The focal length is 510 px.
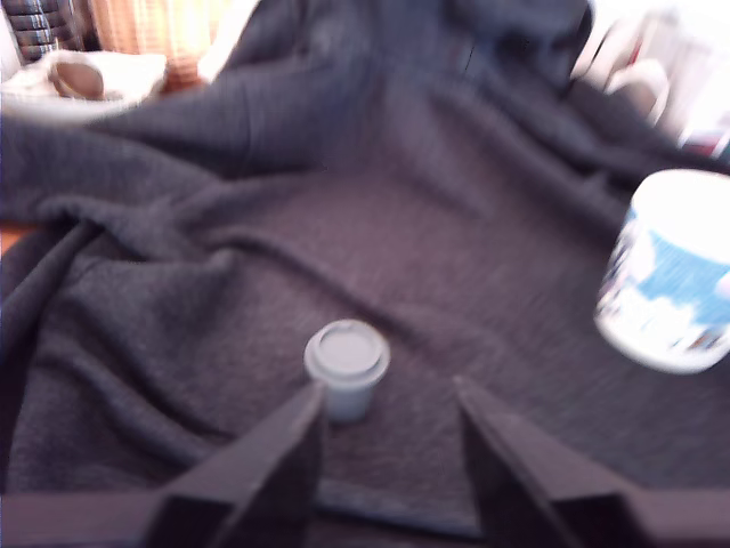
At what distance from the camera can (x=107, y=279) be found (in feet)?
0.875

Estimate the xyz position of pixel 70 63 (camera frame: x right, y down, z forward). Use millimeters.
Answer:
(-259, -181, 450)

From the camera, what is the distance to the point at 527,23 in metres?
0.447

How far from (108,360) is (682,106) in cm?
49.0

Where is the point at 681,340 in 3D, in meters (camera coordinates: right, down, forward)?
(0.156, 0.034, 0.259)

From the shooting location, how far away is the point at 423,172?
0.415m

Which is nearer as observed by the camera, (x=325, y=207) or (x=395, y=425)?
(x=395, y=425)

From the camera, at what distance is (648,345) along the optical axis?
270mm

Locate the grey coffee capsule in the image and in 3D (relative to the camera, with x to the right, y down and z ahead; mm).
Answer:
[346,365], at (-10, 40, 219)

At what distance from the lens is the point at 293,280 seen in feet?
1.010

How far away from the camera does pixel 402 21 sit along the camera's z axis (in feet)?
1.401

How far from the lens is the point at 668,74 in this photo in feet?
1.546

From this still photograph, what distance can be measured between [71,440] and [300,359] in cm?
10.3

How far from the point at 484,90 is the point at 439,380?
0.946 ft

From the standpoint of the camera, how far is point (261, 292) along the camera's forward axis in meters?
0.298

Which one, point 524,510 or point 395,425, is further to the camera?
point 395,425

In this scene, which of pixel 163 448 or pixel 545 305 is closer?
pixel 163 448

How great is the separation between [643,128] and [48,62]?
51.7 cm
